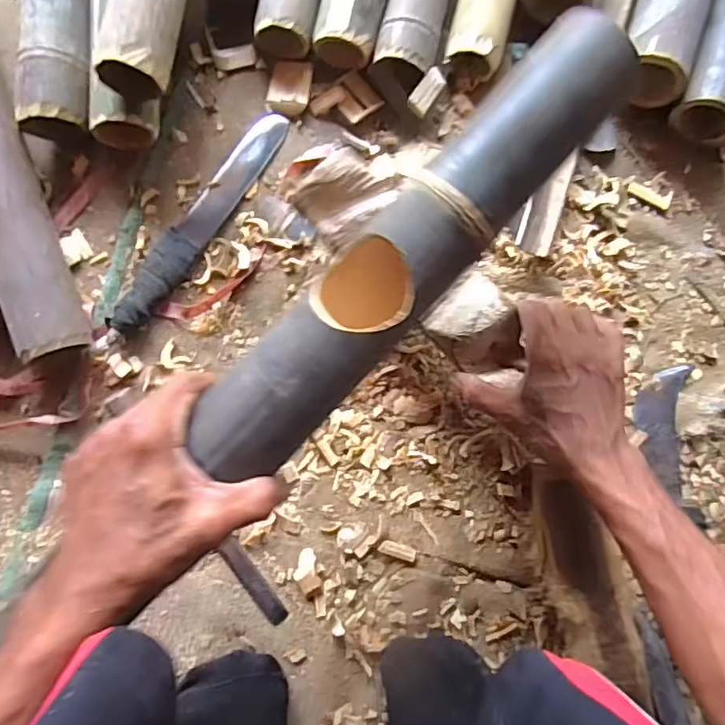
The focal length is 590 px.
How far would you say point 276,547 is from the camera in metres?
0.55

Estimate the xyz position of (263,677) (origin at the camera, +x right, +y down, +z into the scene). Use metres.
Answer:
(-0.081, 0.260, 0.515)

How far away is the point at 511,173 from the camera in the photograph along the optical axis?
35.8 centimetres

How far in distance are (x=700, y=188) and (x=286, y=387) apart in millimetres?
506

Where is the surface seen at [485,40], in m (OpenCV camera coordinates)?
(0.118, -0.309, 0.535)

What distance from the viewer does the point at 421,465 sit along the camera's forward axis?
0.56 metres

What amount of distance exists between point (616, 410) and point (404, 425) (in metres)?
0.19

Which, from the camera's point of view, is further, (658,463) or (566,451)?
(658,463)

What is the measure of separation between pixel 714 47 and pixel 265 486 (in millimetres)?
596

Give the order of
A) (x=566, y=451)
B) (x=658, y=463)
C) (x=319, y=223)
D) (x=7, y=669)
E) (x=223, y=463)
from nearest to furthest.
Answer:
(x=7, y=669), (x=223, y=463), (x=566, y=451), (x=319, y=223), (x=658, y=463)

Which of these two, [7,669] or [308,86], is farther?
[308,86]

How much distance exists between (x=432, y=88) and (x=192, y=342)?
33.2 cm

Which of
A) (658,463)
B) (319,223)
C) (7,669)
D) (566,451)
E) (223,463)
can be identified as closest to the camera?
(7,669)

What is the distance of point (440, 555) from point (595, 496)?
0.18 meters

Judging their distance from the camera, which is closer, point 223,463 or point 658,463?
point 223,463

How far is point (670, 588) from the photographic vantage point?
0.39 meters

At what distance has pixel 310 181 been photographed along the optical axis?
483mm

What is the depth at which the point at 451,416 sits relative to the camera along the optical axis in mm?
564

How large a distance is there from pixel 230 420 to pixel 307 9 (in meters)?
0.40

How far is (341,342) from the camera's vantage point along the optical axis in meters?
0.37

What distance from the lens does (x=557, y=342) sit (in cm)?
45.2

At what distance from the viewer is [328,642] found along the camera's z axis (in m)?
0.54

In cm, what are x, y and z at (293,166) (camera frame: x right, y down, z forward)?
(-6.7, -19.2, 56.5)
